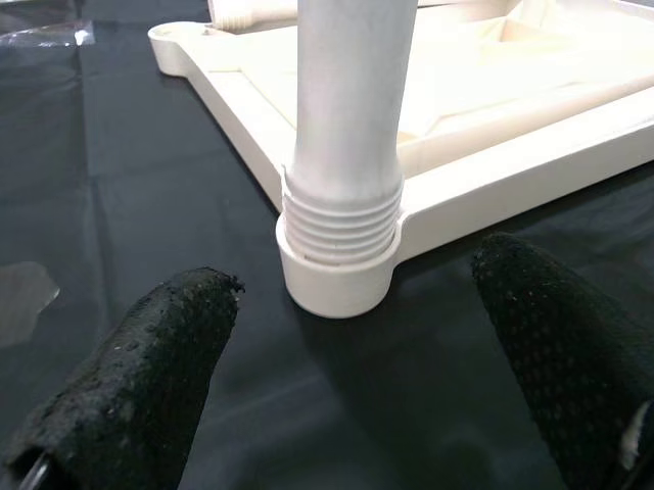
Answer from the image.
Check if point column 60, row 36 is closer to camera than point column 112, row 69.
nope
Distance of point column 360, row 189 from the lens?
5.7 in
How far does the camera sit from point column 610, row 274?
8.3 in
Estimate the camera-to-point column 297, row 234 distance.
6.3 in
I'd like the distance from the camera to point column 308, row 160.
5.5 in
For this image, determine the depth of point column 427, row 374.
6.9 in
